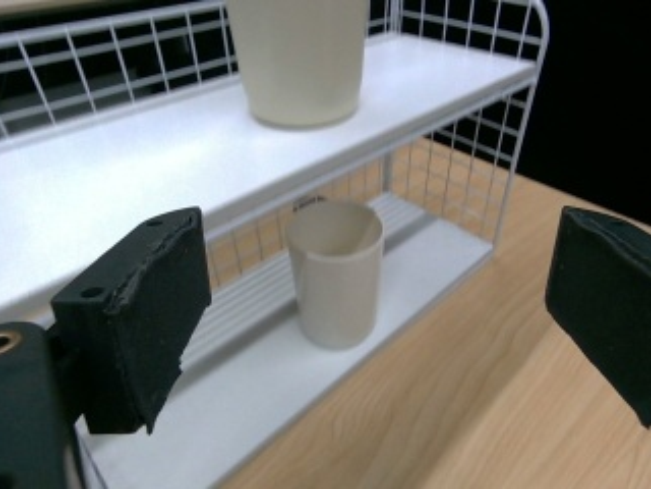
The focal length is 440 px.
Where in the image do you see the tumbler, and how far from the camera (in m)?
[298,56], 0.227 m

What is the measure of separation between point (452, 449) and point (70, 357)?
30.2cm

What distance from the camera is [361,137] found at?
0.800ft

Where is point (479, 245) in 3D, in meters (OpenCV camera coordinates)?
(0.161, 0.001, 0.455)

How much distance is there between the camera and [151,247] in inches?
3.34

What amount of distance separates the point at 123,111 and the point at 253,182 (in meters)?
0.133

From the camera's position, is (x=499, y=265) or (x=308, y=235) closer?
(x=308, y=235)

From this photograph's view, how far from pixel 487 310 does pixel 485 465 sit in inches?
5.84

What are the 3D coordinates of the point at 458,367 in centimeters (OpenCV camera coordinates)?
(11.1, 10.3, 36.3)

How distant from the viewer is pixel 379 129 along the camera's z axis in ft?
0.821

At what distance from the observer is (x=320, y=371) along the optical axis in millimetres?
346

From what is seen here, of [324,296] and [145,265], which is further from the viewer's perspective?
[324,296]

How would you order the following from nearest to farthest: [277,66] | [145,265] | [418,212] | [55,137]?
[145,265] < [277,66] < [55,137] < [418,212]

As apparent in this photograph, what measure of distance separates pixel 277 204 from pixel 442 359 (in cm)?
22.4

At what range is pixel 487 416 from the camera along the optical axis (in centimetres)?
32.9

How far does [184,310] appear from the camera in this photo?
0.093 m

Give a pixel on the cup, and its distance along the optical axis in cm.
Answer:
(334,269), 30.0 cm

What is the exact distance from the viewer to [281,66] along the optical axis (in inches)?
9.14

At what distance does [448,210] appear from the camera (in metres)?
0.526
